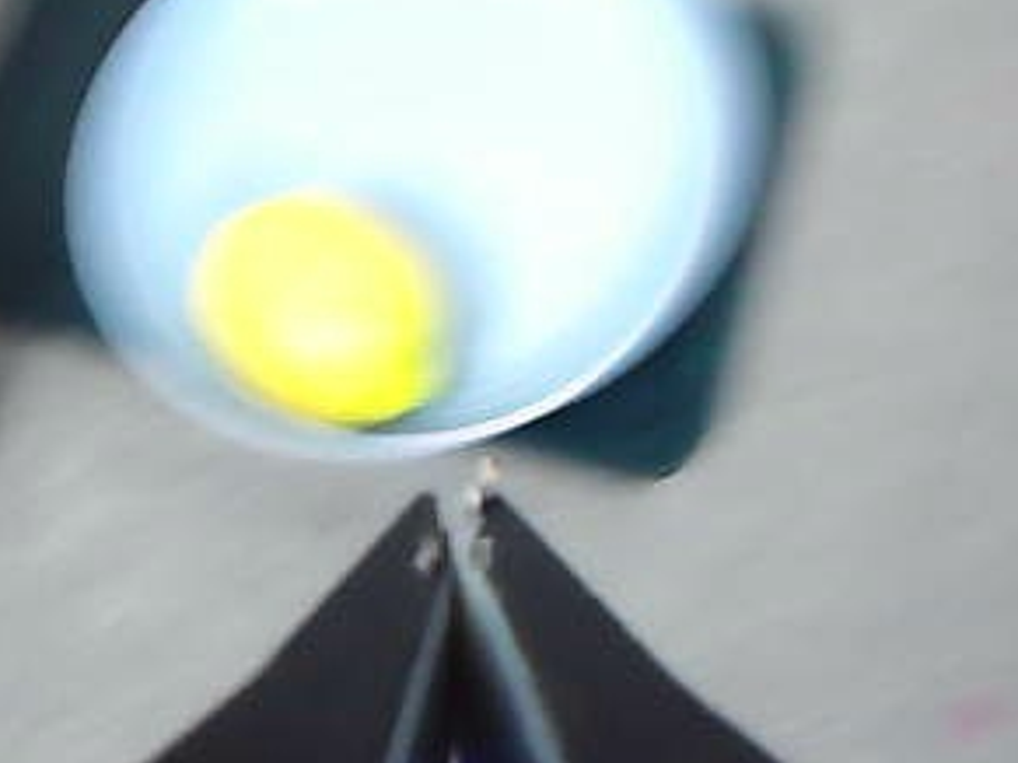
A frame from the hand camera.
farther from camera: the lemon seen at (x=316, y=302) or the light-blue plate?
the light-blue plate

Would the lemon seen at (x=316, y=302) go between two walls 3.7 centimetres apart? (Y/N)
N

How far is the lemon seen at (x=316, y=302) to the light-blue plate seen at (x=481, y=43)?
about 12.6 centimetres

